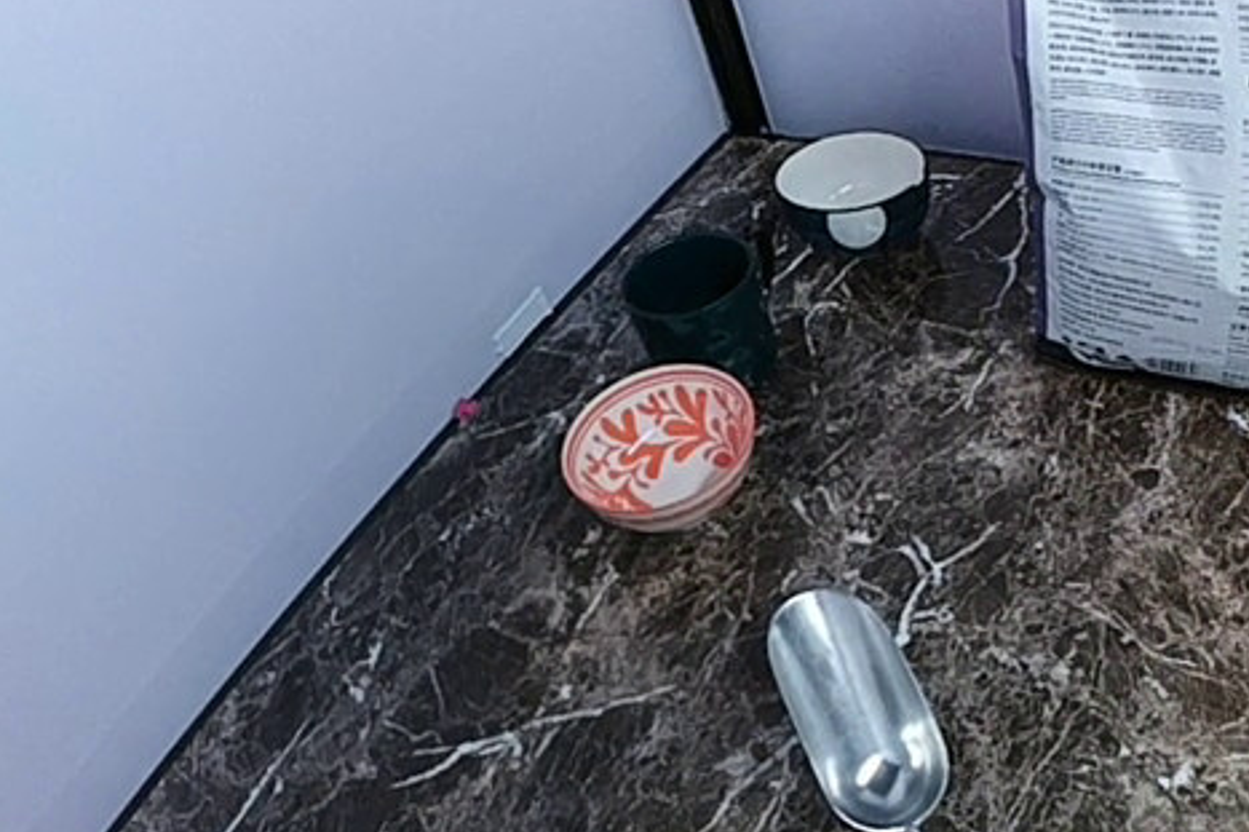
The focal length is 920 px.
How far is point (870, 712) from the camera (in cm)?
38.0
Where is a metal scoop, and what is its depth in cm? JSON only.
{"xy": [862, 715], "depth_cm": 38.0}
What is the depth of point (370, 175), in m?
0.603
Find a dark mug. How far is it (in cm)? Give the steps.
Location: (702, 322)
Endpoints: (627, 308), (766, 308)
Size in pixels = 766 - 627 = 139 px
Physical size ≈ 8.9 cm
Depth = focal length * physical size / size in pixels = 920 * 8.9 / 139 = 58.9 cm
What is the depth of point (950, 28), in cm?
66.5
